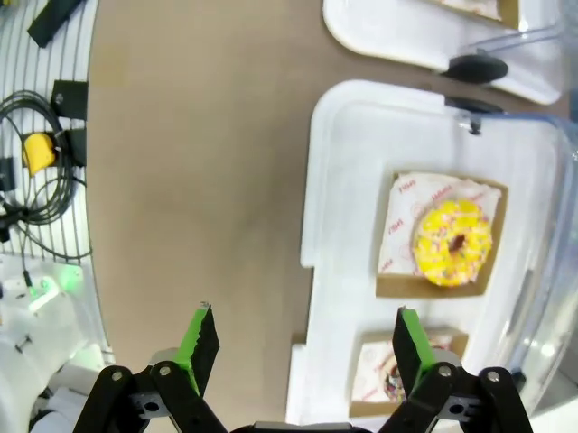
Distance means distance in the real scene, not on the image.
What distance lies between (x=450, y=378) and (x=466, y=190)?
287 millimetres

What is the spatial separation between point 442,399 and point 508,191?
0.304 meters

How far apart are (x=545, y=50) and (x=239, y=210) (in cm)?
41.4

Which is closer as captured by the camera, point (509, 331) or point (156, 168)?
point (156, 168)

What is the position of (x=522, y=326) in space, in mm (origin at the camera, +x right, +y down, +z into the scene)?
(327, 144, 362)

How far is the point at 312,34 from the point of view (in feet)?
0.926

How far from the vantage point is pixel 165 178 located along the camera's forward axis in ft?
1.038

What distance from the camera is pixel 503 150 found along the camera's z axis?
1.026 feet

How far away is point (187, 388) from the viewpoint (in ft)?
0.279

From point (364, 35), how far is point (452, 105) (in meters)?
0.106

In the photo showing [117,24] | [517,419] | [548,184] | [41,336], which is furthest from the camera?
[41,336]

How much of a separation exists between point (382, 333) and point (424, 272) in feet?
0.316

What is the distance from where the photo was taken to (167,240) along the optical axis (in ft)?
1.096

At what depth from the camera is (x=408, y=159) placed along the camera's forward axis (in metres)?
0.313

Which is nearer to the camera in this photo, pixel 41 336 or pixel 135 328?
pixel 135 328

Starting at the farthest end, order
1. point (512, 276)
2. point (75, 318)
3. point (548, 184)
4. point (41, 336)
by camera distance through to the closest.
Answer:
point (75, 318) → point (41, 336) → point (512, 276) → point (548, 184)

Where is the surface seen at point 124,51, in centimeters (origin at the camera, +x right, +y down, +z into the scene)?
(-17.2, -17.9, 27.7)

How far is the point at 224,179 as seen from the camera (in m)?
0.319

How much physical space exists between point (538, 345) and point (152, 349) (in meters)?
0.573

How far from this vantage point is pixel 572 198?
1.020ft

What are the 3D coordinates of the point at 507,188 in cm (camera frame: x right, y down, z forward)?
(23.3, -3.9, 29.6)

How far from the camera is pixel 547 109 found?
0.296 m

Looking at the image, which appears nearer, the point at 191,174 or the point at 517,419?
the point at 517,419
